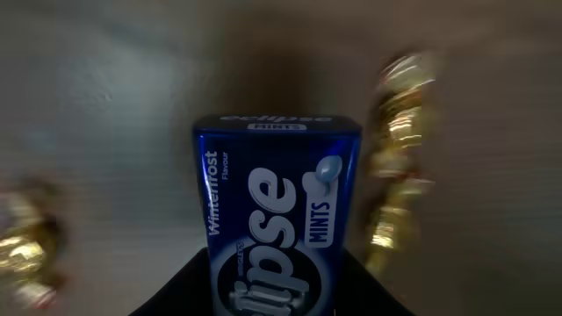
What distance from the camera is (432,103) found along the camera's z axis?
0.403 ft

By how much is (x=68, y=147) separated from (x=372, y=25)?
129 millimetres

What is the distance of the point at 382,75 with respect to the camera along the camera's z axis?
0.117 m

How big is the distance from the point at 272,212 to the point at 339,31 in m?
0.081

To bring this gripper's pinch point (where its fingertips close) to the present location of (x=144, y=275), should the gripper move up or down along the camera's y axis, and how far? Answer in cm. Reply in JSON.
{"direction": "down", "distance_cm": 2.1}

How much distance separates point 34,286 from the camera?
123 mm

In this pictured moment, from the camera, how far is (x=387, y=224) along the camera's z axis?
13.6 cm

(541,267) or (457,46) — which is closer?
(457,46)

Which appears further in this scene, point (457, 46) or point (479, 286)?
point (479, 286)

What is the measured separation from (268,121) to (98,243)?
0.340 ft

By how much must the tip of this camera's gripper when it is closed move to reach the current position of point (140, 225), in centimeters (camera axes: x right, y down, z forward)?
(-5.9, -0.3, 2.3)

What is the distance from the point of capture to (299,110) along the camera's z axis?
11.7cm

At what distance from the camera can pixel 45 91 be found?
0.107 m

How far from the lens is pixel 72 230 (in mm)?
119

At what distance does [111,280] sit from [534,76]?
206mm

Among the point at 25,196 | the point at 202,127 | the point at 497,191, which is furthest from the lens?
the point at 497,191

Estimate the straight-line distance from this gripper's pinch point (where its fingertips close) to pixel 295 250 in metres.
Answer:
0.037

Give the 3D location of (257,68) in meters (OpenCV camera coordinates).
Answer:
(-0.008, -0.036, 0.111)

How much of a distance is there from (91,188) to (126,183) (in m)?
0.014

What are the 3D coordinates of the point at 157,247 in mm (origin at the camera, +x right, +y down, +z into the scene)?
(-53, 38, 125)

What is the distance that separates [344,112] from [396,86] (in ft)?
0.080

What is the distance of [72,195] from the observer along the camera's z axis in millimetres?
116

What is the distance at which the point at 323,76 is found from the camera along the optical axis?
0.375ft

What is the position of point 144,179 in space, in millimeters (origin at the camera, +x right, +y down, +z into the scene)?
(-55, 8, 117)

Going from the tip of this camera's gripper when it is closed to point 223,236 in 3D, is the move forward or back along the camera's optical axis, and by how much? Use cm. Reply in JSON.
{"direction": "back", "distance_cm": 3.5}

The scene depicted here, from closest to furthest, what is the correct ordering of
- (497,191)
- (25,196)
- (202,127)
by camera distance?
(202,127) < (25,196) < (497,191)

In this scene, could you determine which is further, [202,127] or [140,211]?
[140,211]
